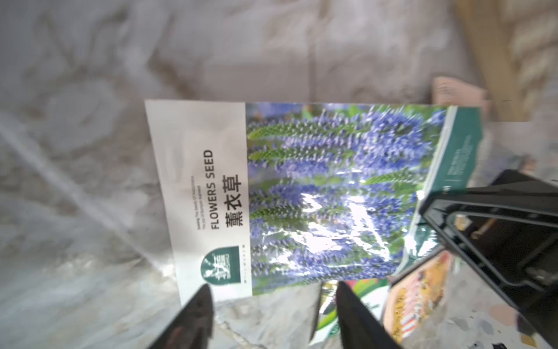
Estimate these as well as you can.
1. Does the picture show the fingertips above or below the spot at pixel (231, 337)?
The fingertips appear above the spot at pixel (231, 337) in the picture.
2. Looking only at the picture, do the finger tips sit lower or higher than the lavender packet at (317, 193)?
In the picture, the finger tips appear lower than the lavender packet at (317, 193).
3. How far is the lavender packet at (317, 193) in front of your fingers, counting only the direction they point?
Estimated 1.5 inches.
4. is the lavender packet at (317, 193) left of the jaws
No
